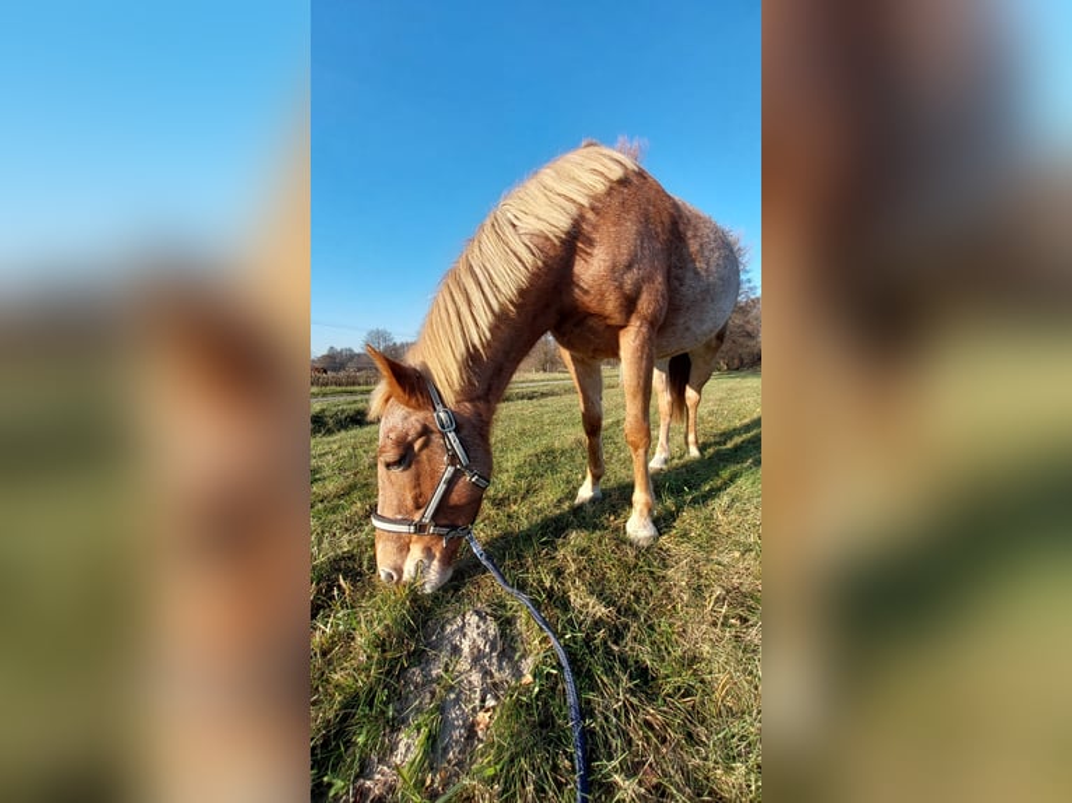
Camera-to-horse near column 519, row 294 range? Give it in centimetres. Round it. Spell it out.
one hundred forty-one centimetres
